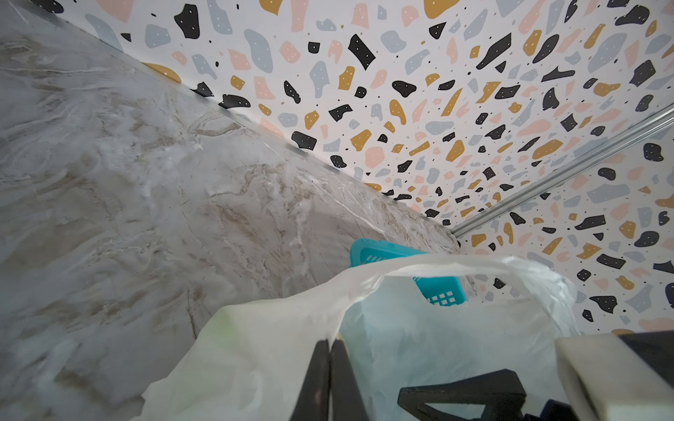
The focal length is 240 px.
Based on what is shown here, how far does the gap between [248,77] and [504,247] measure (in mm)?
851

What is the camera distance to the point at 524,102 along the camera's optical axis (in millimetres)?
505

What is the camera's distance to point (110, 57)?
1.066 ft

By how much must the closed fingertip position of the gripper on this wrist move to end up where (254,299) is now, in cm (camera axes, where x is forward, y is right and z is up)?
(19.9, -9.6, -3.8)

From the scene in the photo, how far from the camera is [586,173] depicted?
0.65 m

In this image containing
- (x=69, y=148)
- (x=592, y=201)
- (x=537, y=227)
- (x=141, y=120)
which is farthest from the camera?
(x=537, y=227)

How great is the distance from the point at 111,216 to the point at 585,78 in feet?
2.66

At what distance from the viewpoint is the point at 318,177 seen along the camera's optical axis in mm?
495

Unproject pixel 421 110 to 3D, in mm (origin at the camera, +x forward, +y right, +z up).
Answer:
(497, 186, 220)

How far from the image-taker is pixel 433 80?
0.45 metres

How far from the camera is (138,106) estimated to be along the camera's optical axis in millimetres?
316

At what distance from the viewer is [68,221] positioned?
8.62 inches

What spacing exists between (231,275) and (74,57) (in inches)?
12.73

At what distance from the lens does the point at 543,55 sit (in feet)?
1.42

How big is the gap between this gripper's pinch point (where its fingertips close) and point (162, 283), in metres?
0.23

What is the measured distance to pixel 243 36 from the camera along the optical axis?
1.193 feet

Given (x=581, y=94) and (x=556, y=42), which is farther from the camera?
(x=581, y=94)

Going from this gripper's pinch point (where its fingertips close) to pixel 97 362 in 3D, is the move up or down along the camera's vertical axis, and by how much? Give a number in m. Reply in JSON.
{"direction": "down", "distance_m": 0.054}

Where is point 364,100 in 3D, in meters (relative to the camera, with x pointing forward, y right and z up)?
(0.467, 0.063, 0.225)

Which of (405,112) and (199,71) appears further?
(405,112)

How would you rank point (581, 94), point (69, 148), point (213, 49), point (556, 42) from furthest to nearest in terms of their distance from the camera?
point (581, 94)
point (556, 42)
point (213, 49)
point (69, 148)

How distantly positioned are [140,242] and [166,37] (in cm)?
30.1

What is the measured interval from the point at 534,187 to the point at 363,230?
0.60 meters

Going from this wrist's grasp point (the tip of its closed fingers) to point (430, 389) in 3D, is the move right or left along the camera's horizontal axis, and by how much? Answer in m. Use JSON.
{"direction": "right", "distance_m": 0.071}

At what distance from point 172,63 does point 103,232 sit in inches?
11.39

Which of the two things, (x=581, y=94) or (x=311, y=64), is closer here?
(x=311, y=64)

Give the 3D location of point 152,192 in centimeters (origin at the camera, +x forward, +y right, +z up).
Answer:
(27.6, -21.2, 3.3)
